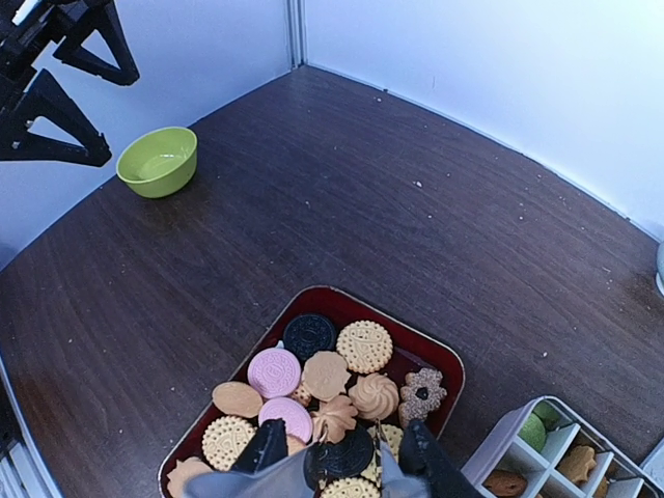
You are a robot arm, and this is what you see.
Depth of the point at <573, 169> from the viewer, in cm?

Approximately 45.7 cm

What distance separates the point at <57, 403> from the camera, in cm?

Approximately 25.2 cm

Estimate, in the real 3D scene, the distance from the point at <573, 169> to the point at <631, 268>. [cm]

Approximately 18.3 cm

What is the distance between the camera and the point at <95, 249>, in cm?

Approximately 36.8 cm

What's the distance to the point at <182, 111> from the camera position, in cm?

Approximately 54.8 cm

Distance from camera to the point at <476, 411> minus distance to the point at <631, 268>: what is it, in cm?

Approximately -8.8 cm

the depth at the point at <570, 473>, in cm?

Approximately 19.6 cm

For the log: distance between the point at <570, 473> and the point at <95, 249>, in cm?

Approximately 54.5 cm

